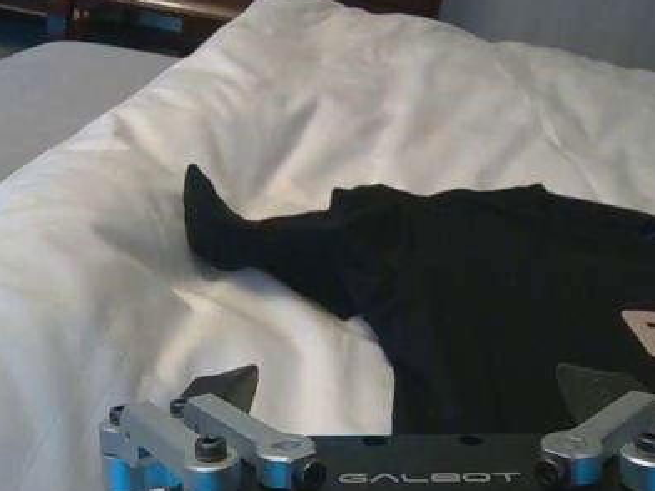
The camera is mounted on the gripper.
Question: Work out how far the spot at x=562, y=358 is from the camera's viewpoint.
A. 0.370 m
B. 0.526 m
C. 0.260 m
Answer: A. 0.370 m

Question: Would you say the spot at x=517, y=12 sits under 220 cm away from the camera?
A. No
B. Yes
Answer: A. No

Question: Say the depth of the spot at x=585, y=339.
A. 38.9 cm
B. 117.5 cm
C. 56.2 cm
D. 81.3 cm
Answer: A. 38.9 cm

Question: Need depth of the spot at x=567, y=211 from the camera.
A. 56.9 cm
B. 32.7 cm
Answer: A. 56.9 cm

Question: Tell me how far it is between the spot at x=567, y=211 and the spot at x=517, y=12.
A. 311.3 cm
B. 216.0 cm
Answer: A. 311.3 cm

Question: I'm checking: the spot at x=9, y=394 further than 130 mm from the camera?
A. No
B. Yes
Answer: B. Yes

